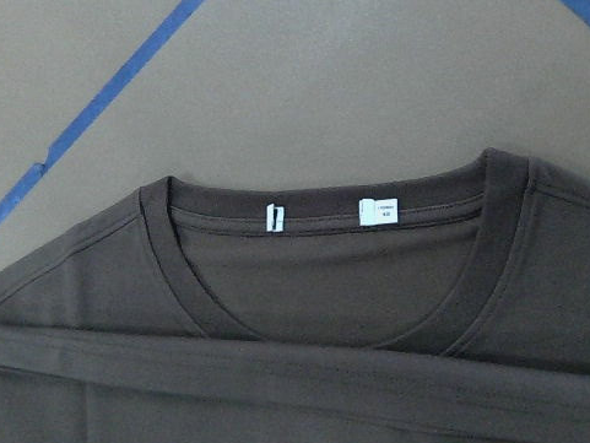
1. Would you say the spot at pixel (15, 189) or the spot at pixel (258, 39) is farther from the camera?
spot at pixel (15, 189)
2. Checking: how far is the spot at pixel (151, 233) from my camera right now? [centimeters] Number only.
32.1
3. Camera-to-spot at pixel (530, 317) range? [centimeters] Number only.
26.0
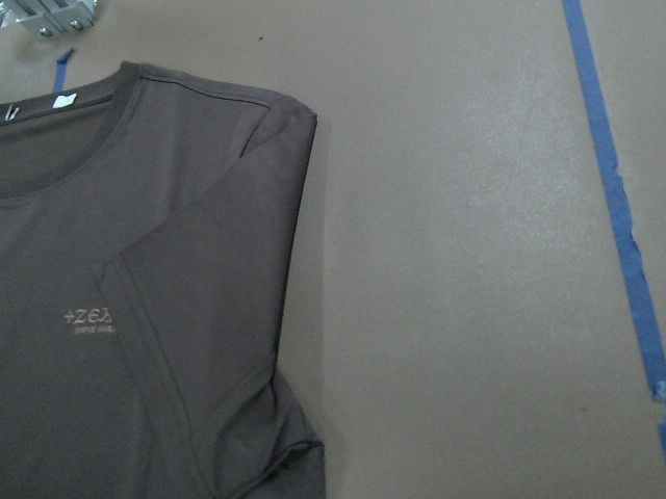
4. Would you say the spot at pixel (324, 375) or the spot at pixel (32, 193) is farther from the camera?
spot at pixel (32, 193)
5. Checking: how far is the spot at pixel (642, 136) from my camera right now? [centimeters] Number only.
26.4
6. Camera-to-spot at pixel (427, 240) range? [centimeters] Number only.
27.3
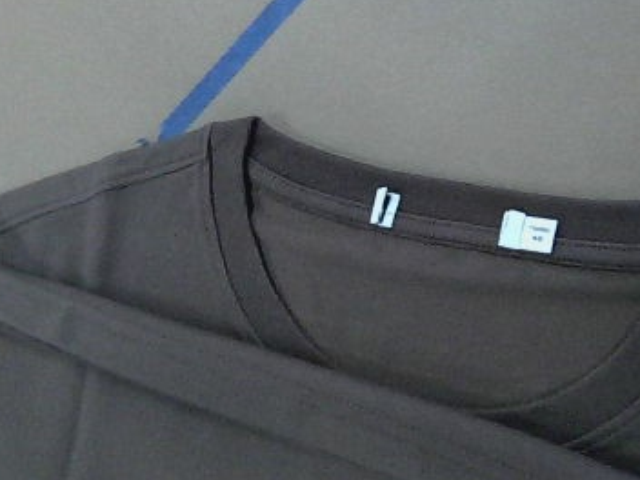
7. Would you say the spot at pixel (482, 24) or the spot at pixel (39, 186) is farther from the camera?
spot at pixel (39, 186)
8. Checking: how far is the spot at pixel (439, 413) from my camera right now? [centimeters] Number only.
29.5
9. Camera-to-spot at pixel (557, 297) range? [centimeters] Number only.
28.4
